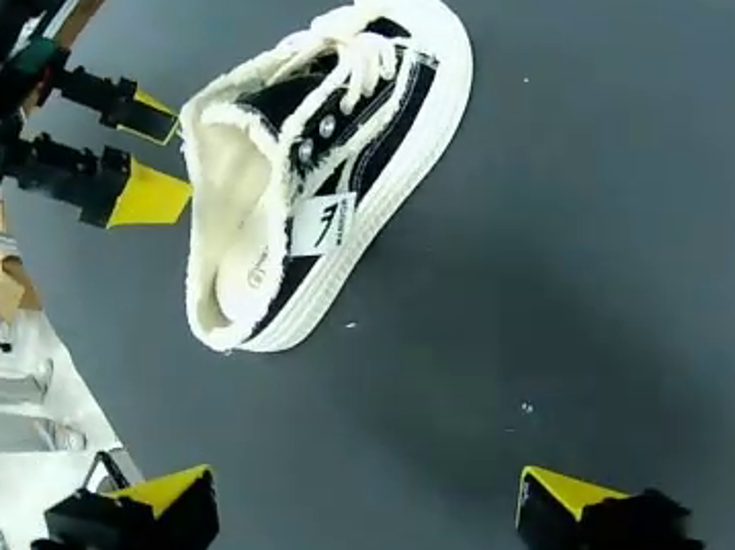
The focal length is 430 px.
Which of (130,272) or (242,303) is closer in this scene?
(242,303)

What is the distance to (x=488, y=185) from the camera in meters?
0.245

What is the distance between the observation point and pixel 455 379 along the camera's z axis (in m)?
0.229

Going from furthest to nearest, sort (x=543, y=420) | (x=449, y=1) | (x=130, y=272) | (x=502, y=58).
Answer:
(x=130, y=272) → (x=449, y=1) → (x=502, y=58) → (x=543, y=420)

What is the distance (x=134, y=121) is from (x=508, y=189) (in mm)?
227

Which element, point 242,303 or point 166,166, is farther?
point 166,166

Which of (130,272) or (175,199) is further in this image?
(130,272)

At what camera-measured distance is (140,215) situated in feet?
0.534

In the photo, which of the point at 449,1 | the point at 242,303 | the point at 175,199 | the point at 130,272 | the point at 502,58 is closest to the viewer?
the point at 175,199

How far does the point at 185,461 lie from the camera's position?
0.932 feet

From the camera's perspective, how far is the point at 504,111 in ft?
0.820

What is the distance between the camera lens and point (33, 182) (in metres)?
0.126

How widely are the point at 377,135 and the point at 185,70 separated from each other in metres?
0.281

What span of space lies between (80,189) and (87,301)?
290 millimetres

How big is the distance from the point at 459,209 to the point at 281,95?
0.395ft

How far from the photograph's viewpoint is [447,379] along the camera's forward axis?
9.07 inches

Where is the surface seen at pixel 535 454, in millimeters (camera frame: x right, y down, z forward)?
(91, 95, 204)

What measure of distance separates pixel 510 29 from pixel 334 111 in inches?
6.46

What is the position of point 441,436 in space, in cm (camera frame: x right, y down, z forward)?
(4.1, 8.9, 22.5)

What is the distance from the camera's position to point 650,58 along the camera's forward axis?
0.723ft

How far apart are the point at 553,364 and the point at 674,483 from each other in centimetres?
10.3

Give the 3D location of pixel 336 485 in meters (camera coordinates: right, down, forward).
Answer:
(-0.019, 0.128, 0.239)

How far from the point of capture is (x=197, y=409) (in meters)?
0.288
